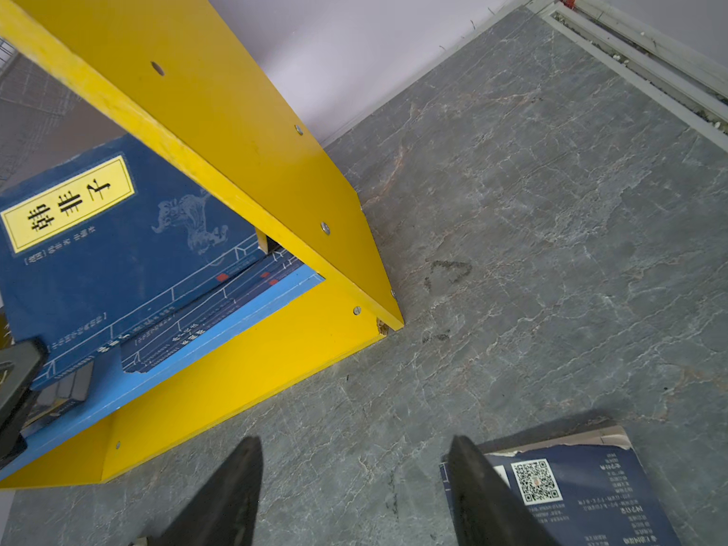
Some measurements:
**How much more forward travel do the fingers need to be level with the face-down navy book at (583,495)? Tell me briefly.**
Around 6.3 cm to go.

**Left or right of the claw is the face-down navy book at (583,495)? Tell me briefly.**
Right, I think.

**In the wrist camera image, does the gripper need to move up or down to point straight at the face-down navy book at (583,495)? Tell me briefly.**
Head down to aim at the face-down navy book at (583,495).

